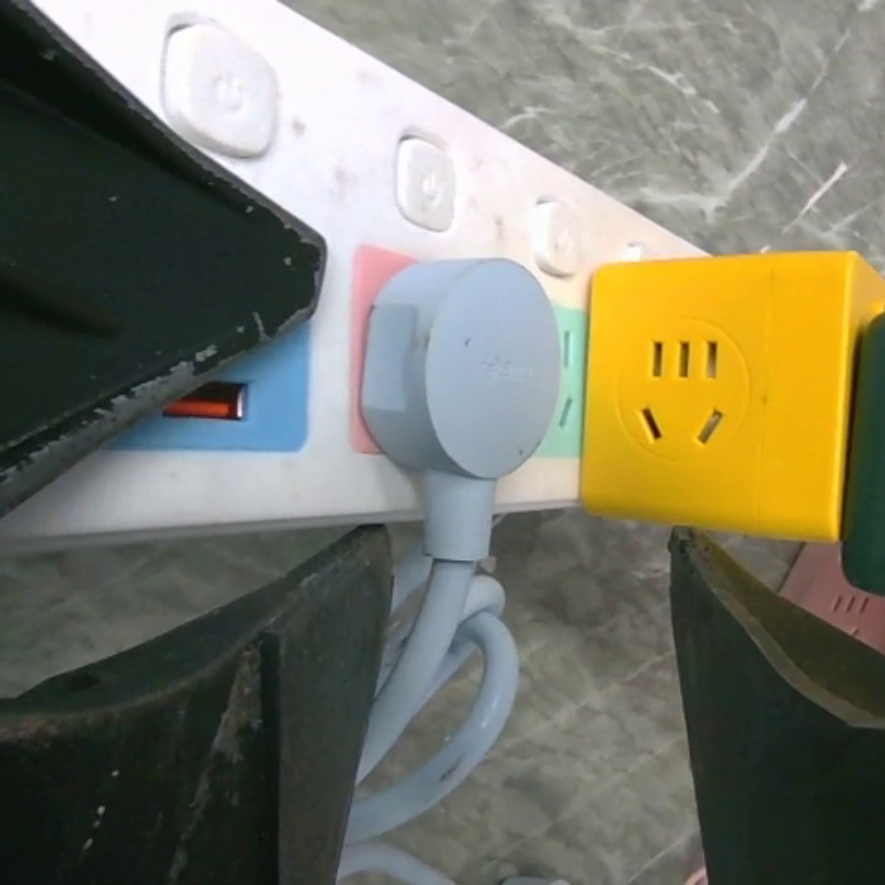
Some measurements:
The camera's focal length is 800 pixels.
Q: Which lateral direction decreases the gripper's distance from the yellow cube adapter?
A: right
Q: Where the white power strip seen at x=318, y=205 currently is, that's where the grey-blue plug seen at x=472, y=369 should go; what's the move in the camera's left/right, up/down and forward/back directions? Use meters. Positive means right and down and forward.
A: [-0.023, -0.024, -0.010]
Q: If someone slid the yellow cube adapter over to the white power strip, would it travel up or down in the frame?
A: up
Q: Moving 0.06 metres along the pointing direction, do the gripper's fingertips overshoot the yellow cube adapter?
A: Yes.
